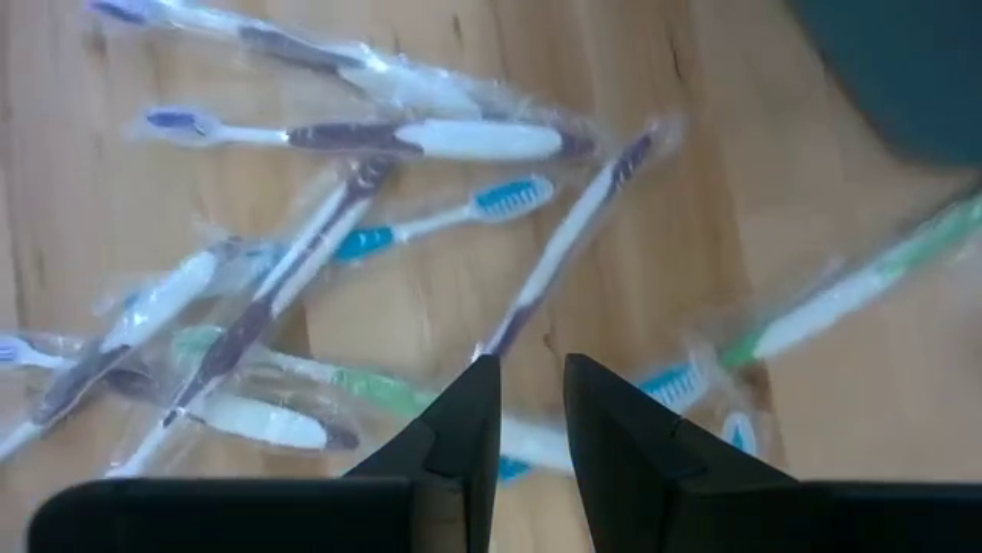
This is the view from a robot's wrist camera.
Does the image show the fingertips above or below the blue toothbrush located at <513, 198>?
below
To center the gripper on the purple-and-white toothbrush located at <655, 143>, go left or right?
right
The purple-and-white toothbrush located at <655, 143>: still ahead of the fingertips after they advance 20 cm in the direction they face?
no
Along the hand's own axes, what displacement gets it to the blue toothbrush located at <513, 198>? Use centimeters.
0.3 cm to the left / 2.1 cm up / 8.5 cm forward
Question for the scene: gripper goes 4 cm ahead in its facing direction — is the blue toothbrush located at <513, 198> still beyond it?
yes
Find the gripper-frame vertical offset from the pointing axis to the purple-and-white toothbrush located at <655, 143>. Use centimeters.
4.0 cm up
